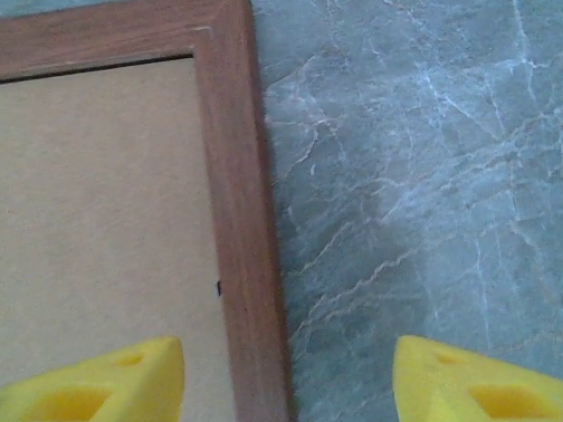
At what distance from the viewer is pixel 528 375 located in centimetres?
7.2

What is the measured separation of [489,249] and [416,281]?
23 mm

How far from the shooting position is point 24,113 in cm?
13.7

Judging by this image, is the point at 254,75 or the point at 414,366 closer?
the point at 414,366

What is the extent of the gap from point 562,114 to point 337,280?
0.08 meters

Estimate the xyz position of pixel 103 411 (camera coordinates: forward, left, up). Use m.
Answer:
(0.064, 0.026, -0.029)

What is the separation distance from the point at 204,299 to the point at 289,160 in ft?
0.17

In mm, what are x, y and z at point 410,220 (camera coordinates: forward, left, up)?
(128, -38, -3)

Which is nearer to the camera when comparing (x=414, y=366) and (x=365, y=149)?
(x=414, y=366)

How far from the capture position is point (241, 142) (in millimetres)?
116

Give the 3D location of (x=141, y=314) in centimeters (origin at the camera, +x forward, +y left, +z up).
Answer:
(14.1, 4.5, -3.3)

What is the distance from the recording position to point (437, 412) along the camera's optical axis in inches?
2.74

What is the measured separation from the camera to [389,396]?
0.443 feet

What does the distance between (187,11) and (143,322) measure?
0.310 ft

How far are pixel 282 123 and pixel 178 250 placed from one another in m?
0.05

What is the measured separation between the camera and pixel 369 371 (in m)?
0.14

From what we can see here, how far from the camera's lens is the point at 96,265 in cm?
14.0

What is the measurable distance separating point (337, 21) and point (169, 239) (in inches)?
3.26

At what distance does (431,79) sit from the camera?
0.404 feet

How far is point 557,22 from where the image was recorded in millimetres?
118

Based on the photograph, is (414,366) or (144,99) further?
(144,99)
